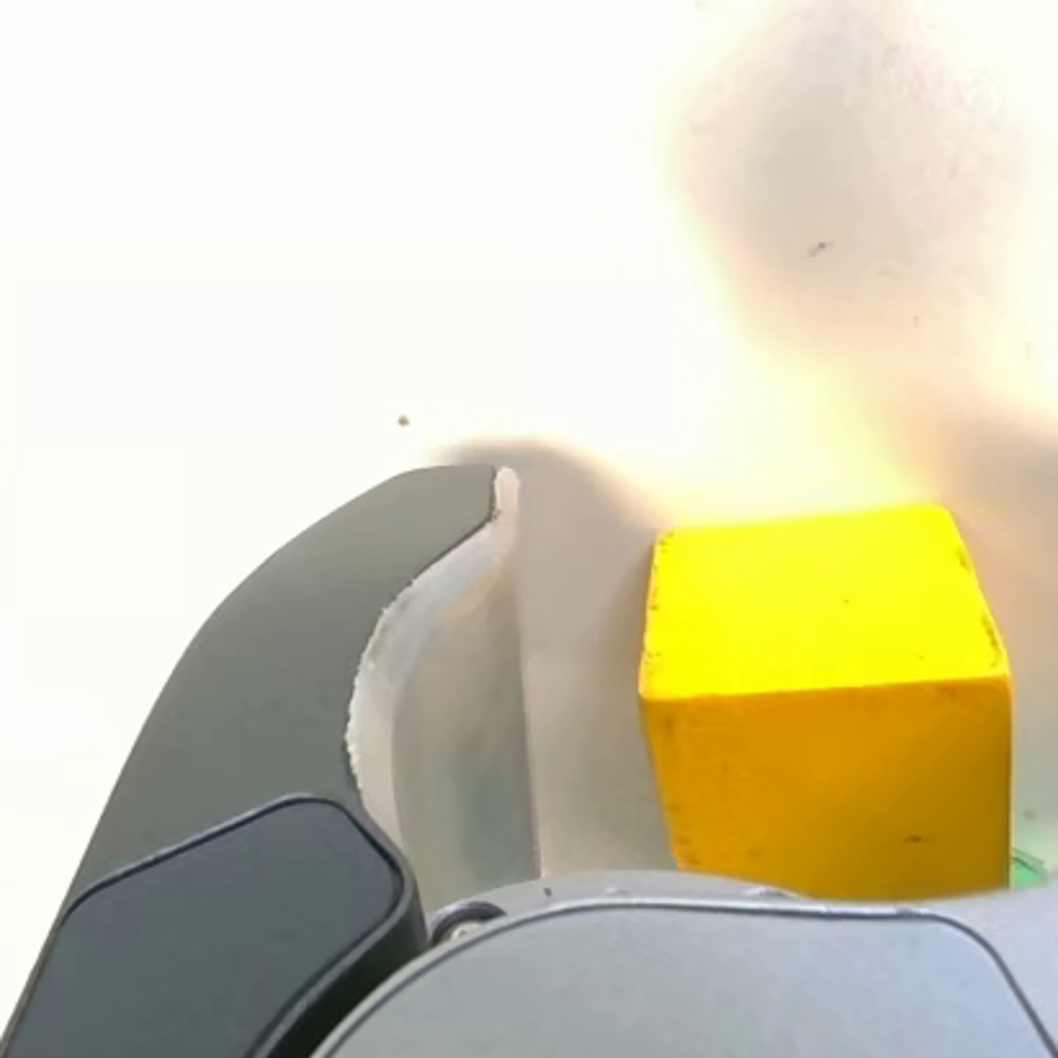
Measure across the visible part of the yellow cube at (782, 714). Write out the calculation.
True size ≈ 3.9 cm
Opposite edges: (648, 728), (1009, 692)
Size in pixels = √((1009 − 648)² + (728 − 692)²) = 363 px
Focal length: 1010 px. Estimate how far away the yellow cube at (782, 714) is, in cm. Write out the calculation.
Depth = focal length × true size / size in pixels = 1010 × 3.9 / 363 = 10.9 cm
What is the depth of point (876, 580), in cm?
12.4
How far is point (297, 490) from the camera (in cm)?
15.7
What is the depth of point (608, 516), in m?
0.148
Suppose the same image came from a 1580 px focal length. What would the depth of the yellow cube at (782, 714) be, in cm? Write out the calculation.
Depth = focal length × true size / size in pixels = 1580 × 3.9 / 363 = 17.0 cm
